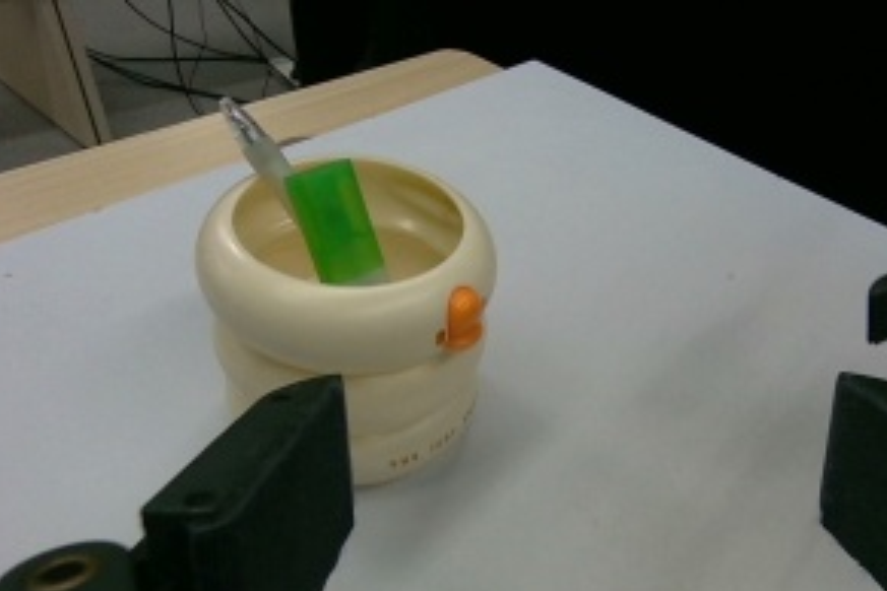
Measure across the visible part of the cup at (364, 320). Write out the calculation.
Physical span ~ 9.6 cm
Edges: (217, 348), (490, 297)
Span in pixels = sqrt((490 - 217)**2 + (348 - 297)**2) = 278 px
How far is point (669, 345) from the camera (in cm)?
36.1
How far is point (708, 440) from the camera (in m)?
0.318
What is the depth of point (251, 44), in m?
1.871
